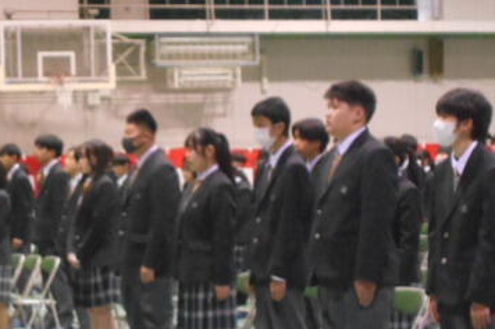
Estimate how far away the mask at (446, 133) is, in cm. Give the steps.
Opposite edges: (444, 119), (444, 147)
Actual size: about 11.7 cm
Size in the image = 147 - 119 = 28 px
Focal length: about 1700 px
Depth = focal length * actual size / size in the image = 1700 * 11.7 / 28 = 710.4 cm
